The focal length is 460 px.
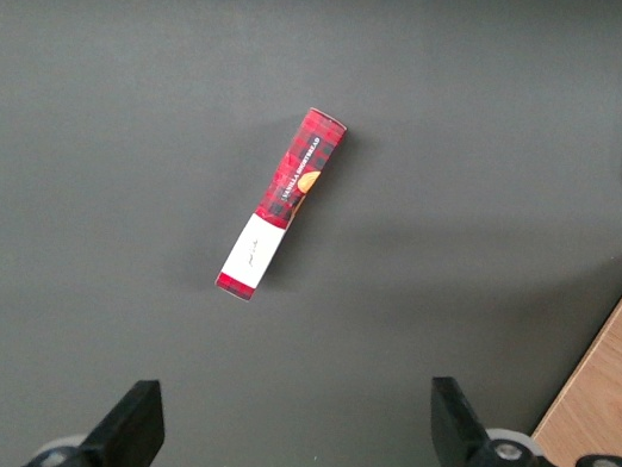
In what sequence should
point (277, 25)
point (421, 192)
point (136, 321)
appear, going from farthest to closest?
1. point (136, 321)
2. point (421, 192)
3. point (277, 25)

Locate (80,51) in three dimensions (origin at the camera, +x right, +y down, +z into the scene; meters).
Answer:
(-0.260, -0.205, 0.528)

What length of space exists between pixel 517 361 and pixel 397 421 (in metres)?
0.18

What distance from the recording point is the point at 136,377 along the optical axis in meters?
0.62

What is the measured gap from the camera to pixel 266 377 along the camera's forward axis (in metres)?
0.62

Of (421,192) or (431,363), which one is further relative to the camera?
(431,363)

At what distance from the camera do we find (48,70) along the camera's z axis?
534 mm

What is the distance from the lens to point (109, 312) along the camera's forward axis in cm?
60.1

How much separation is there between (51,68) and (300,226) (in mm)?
337

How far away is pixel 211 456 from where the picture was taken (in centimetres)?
65.2

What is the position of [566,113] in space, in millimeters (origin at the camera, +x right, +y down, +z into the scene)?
(303, -142, 534)

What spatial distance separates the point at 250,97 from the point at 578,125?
1.277ft

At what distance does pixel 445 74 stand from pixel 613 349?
39.9cm

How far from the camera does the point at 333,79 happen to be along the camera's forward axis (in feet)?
1.73

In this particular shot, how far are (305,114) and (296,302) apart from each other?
0.762 feet

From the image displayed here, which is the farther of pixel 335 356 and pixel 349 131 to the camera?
pixel 335 356

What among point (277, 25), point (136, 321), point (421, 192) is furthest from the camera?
point (136, 321)

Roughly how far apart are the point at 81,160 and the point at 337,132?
0.31 metres

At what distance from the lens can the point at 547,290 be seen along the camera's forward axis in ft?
1.92

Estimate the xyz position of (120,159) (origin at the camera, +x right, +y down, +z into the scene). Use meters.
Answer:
(-0.225, -0.088, 0.555)

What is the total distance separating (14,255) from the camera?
0.58 m

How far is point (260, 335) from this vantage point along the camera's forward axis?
23.74 inches

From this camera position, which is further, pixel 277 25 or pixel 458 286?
pixel 458 286
